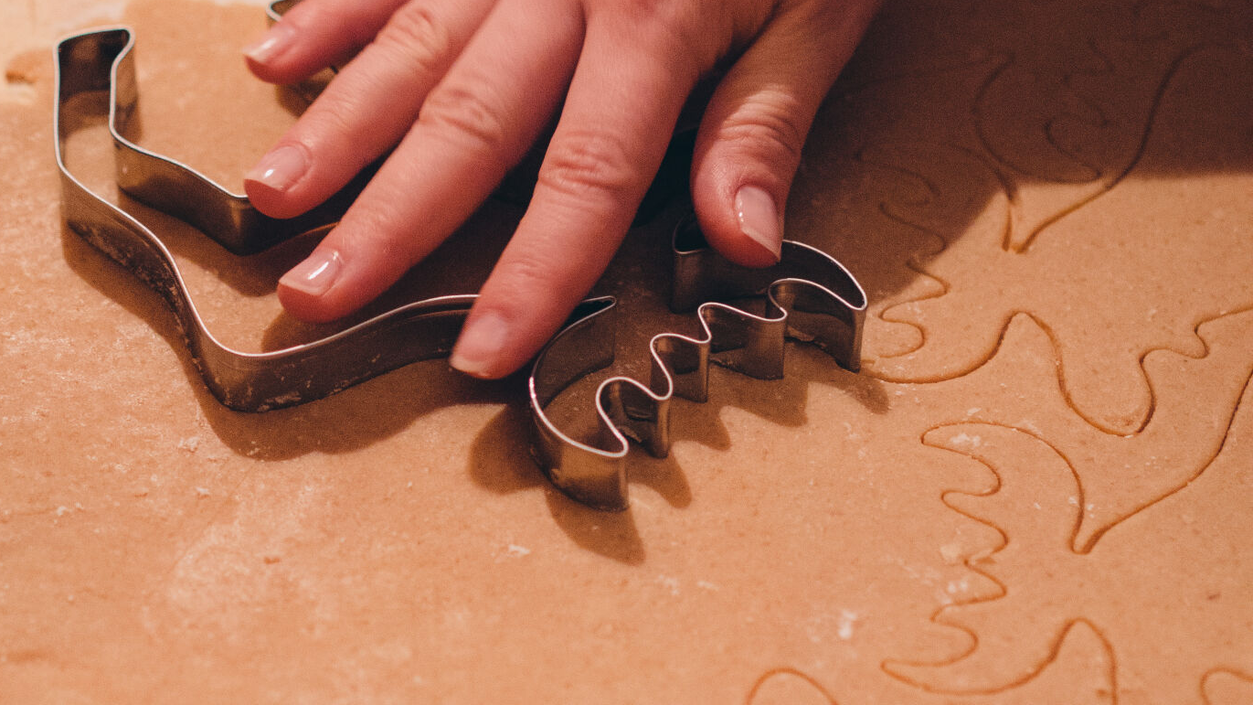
The cookie cutter at (440, 323) — depth? Use centimeters. Roughly is fine. Write numbers in words.
Forty-one centimetres
